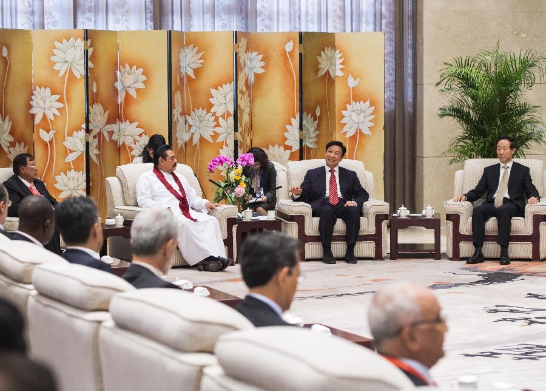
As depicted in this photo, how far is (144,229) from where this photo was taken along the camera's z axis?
5626mm

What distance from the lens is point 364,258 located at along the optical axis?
651 inches

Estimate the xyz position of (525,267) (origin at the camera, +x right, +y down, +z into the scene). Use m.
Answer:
(2.36, 0.67, 14.99)

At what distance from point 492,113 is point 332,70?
8.25 feet

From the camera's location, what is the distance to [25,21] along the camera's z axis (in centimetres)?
2020

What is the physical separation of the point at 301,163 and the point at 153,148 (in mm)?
1583

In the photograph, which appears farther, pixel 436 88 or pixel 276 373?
pixel 436 88

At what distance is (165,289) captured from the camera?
3.87m

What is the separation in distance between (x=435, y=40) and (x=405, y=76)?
928 mm

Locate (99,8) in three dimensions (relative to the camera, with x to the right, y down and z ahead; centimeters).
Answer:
(-226, -243, 2085)

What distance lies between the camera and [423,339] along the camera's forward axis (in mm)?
3275

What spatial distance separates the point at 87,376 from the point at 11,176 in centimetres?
1074

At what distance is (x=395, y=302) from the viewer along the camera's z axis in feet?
10.7

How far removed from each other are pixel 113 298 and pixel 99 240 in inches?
101

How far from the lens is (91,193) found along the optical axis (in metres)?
19.4

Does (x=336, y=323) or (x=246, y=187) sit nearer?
(x=336, y=323)

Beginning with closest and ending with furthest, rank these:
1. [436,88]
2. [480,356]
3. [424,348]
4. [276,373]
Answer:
1. [276,373]
2. [424,348]
3. [480,356]
4. [436,88]

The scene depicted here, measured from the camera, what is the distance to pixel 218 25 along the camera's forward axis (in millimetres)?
21546

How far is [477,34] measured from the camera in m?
21.7

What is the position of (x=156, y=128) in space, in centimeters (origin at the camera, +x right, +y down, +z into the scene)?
(-138, -80, 1899)

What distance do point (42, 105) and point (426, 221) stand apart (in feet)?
16.3

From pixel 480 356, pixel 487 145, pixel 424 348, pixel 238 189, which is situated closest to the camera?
pixel 424 348

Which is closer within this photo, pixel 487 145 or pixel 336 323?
pixel 336 323
